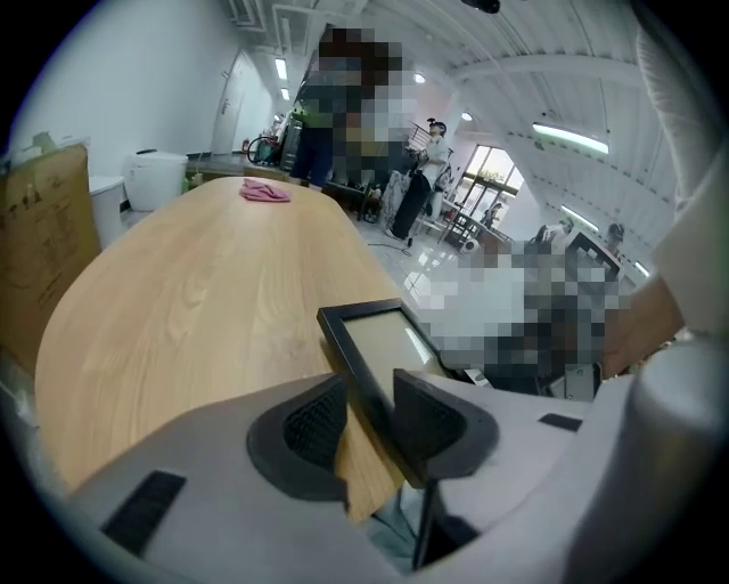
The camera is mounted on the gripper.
<question>In this image, which is closer: the spot at (449,227) or the crumpled pink cloth seen at (265,189)?</question>
<answer>the crumpled pink cloth seen at (265,189)</answer>
<question>From this vantage point, how far off is the spot at (272,384)?</question>
<answer>approx. 11.4 cm</answer>
<question>For my depth test, please say which of the spot at (343,257) and the spot at (402,176) is the farther object.</question>
<answer>the spot at (402,176)</answer>
<question>From where the camera sits, does the spot at (259,367) lie nearer than the spot at (351,266)?</question>
<answer>yes</answer>
